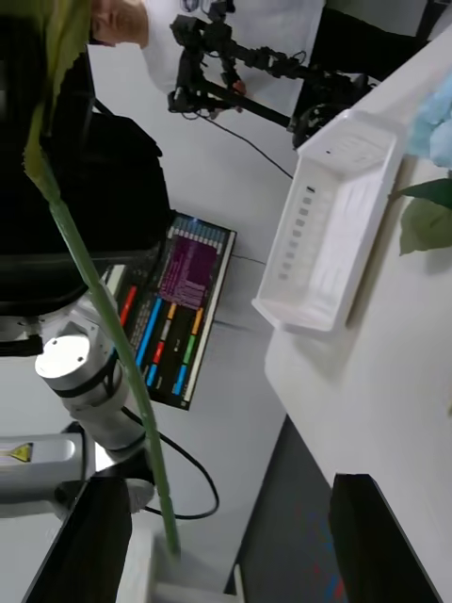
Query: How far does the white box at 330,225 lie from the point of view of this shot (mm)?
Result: 796
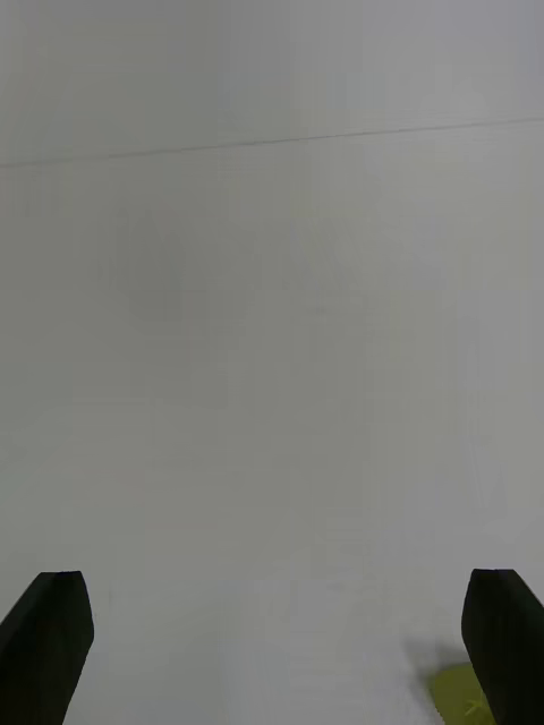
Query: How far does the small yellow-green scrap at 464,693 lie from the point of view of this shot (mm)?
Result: 242
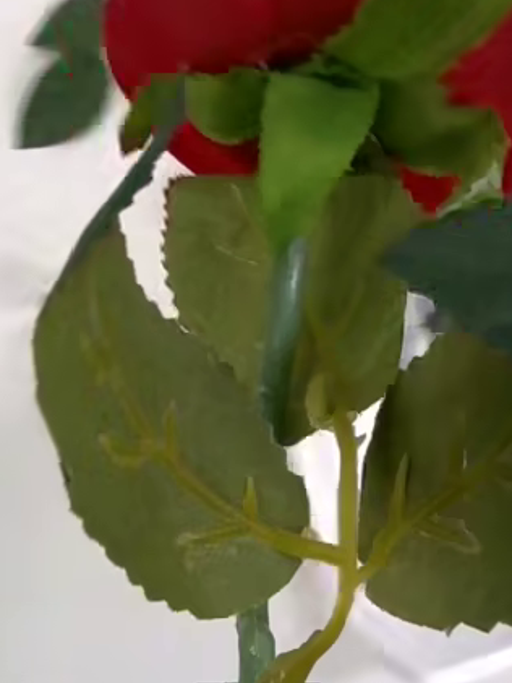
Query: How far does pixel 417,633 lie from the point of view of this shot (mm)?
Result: 499
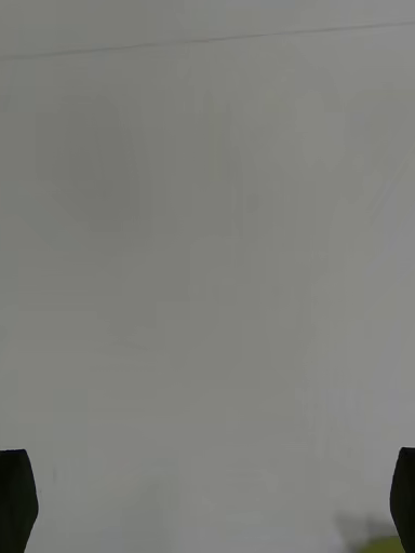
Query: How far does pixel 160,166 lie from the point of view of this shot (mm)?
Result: 270
